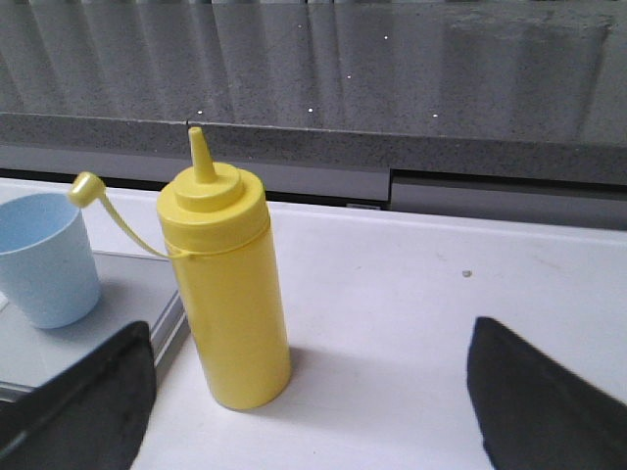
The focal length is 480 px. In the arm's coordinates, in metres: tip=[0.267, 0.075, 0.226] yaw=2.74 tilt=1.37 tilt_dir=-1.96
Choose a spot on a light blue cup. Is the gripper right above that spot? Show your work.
Light blue cup: pixel (49, 276)
Spot straight below the gripper: below the picture
Offset right in the picture ≈ -0.193 m
Offset up in the picture ≈ 0.182 m
Picture right, in the arm's axes = (cos(yaw), sin(yaw)) = (cos(2.74), sin(2.74)) = (-0.920, 0.391)
Picture up, in the arm's axes = (-sin(yaw), cos(yaw)) = (-0.391, -0.920)
Move = offset right · picture right + offset up · picture up = -0.193 · (-0.920, 0.391) + 0.182 · (-0.391, -0.920) = (0.106, -0.243) m
Target = tip + move = (0.267, 0.075) + (0.106, -0.243) = (0.373, -0.168) m
Distance to move = √(0.106² + (-0.243)²) = 0.265 m
Lined up (within 0.02 m)? 0.265 ≥ 0.02, so no
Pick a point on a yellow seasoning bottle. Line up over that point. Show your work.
Yellow seasoning bottle: pixel (214, 217)
Spot straight below the gripper: below the picture
Offset right in the picture ≈ -0.057 m
Offset up in the picture ≈ 0.134 m
Picture right, in the arm's axes = (cos(yaw), sin(yaw)) = (cos(2.74), sin(2.74)) = (-0.920, 0.391)
Picture up, in the arm's axes = (-sin(yaw), cos(yaw)) = (-0.391, -0.920)
Move = offset right · picture right + offset up · picture up = -0.057 · (-0.920, 0.391) + 0.134 · (-0.391, -0.920) = (0.000, -0.146) m
Target = tip + move = (0.267, 0.075) + (0.000, -0.146) = (0.267, -0.071) m
Distance to move = √(0.000² + (-0.146)²) = 0.146 m
Already lined up (within 0.02 m)? 0.146 ≥ 0.02, so no
